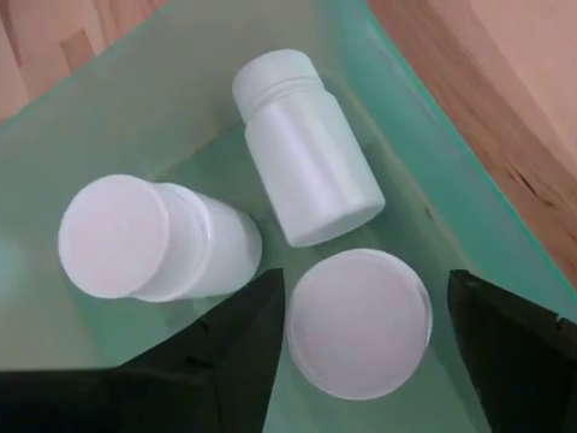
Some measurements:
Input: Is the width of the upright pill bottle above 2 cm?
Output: Yes
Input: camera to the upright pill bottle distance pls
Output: ~9.6 cm
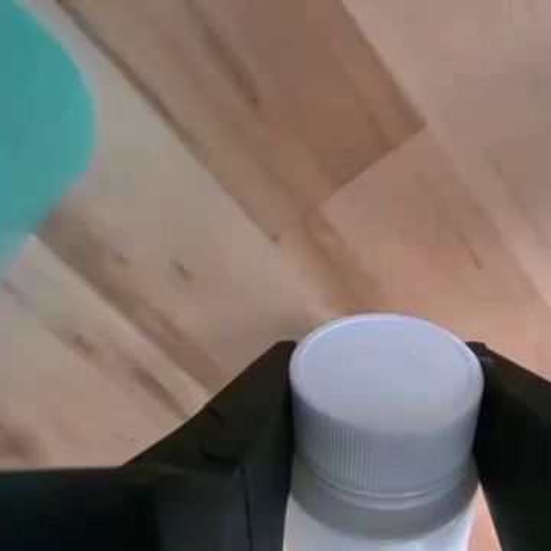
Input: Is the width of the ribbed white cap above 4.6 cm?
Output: No
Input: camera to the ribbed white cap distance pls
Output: ~8.4 cm
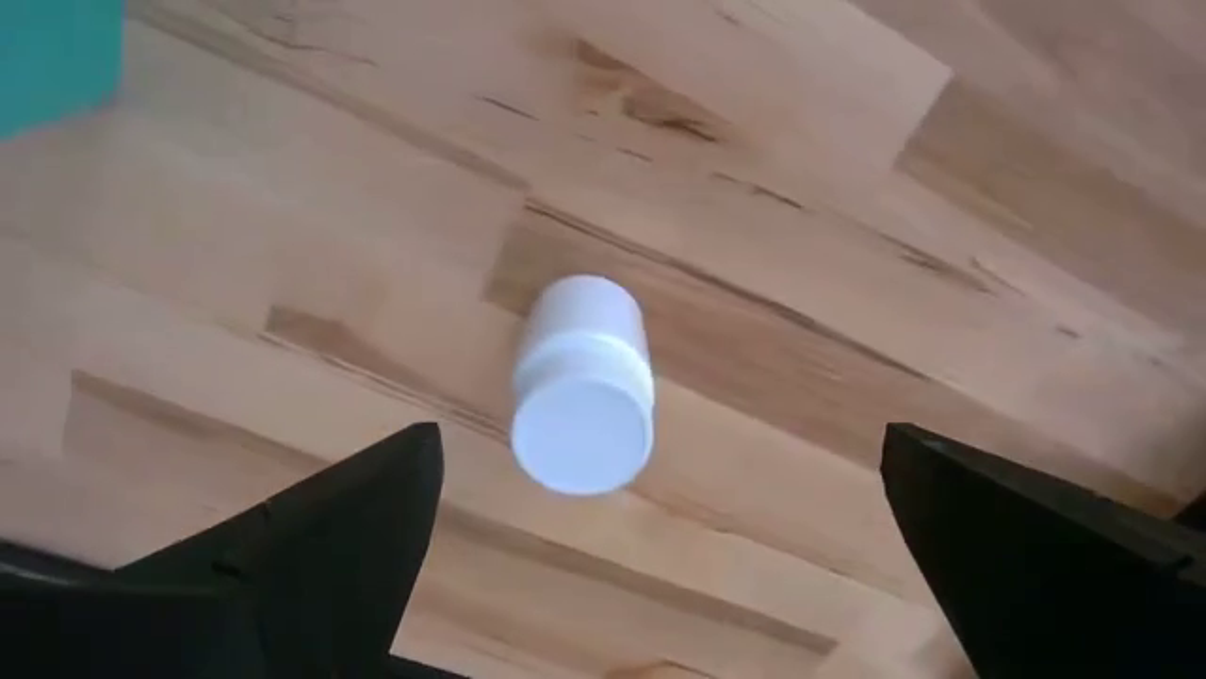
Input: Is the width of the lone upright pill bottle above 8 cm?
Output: No
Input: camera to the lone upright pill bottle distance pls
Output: ~14.8 cm
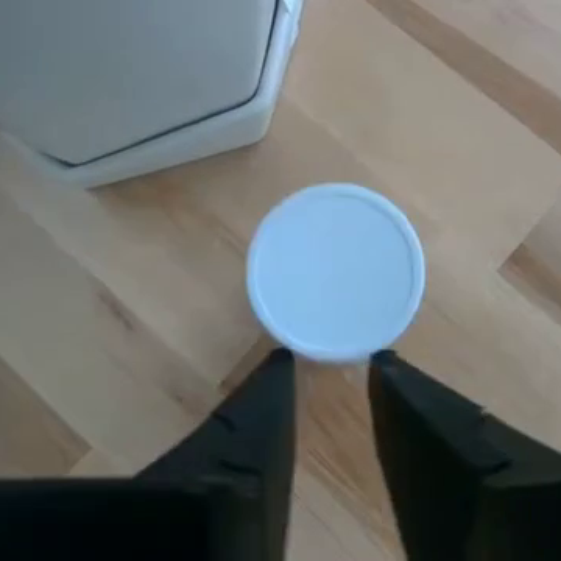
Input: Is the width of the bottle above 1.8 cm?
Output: Yes
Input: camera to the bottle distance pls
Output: ~9.7 cm
